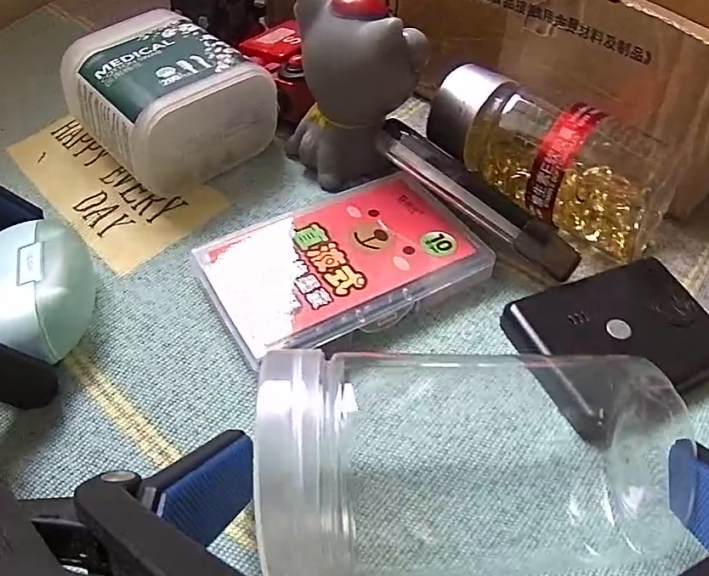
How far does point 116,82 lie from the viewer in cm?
22.4

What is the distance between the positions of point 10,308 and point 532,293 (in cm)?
17.0

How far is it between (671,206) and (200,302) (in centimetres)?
18.3

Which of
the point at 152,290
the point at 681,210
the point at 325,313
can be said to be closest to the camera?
the point at 325,313

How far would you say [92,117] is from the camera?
23.9 cm

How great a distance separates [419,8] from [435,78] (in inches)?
1.33

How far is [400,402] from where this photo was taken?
0.396ft

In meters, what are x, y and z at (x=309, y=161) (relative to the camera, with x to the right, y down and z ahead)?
(-0.019, -0.049, 0.247)

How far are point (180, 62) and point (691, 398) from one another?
8.76 inches

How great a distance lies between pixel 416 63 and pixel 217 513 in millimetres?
165

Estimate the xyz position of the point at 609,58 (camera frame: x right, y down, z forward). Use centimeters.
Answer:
(9.4, -8.8, 21.3)

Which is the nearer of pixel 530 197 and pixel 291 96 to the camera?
pixel 530 197

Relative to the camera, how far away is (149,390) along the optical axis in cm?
18.1

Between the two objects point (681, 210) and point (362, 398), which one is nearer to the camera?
point (362, 398)

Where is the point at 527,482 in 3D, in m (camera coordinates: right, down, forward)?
(0.032, 0.037, 0.112)

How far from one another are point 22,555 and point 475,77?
216 mm

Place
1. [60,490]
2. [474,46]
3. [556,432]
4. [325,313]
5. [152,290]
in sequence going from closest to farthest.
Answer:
[556,432]
[60,490]
[325,313]
[152,290]
[474,46]

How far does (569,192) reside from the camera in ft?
0.680

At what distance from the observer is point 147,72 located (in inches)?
8.92

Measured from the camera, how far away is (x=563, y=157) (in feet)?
0.671

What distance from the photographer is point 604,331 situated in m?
0.187

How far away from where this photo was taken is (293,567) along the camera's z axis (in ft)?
0.370

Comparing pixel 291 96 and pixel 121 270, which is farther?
pixel 291 96
